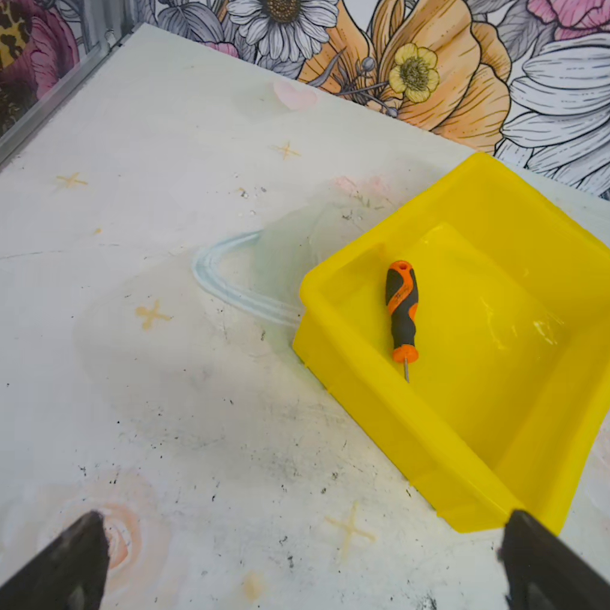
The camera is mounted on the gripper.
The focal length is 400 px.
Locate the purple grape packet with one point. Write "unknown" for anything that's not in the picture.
unknown
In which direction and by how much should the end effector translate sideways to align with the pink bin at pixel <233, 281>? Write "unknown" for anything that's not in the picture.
unknown
